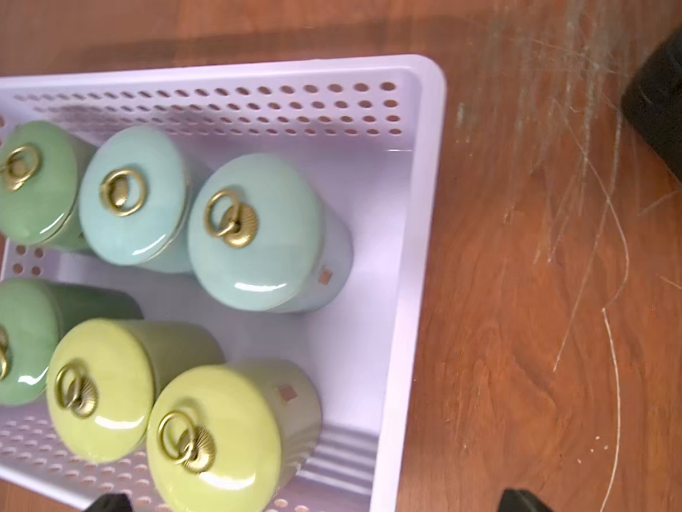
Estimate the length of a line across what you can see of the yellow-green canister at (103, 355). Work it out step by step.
Real size ~ 6.4 cm
Edges: (75, 327), (153, 404)
Size in the image = sqrt((153 - 75)**2 + (404 - 327)**2) = 110 px
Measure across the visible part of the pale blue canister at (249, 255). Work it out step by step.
Real size ~ 7.5 cm
Edges: (208, 291), (319, 197)
Size in the image = sqrt((319 - 208)**2 + (291 - 197)**2) = 145 px
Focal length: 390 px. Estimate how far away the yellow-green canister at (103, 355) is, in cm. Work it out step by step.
Distance from the camera = focal length * real size / size in the image = 390 * 6.4 / 110 = 22.7 cm
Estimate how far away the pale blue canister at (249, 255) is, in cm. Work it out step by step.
Distance from the camera = focal length * real size / size in the image = 390 * 7.5 / 145 = 20.2 cm
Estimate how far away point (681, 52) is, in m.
0.17
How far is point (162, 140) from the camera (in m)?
0.22
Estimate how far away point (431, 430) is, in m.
0.25
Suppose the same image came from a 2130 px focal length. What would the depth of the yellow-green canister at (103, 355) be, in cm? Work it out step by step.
Distance from the camera = focal length * real size / size in the image = 2130 * 6.4 / 110 = 123.9 cm
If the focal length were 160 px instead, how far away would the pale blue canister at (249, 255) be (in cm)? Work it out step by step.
Distance from the camera = focal length * real size / size in the image = 160 * 7.5 / 145 = 8.3 cm
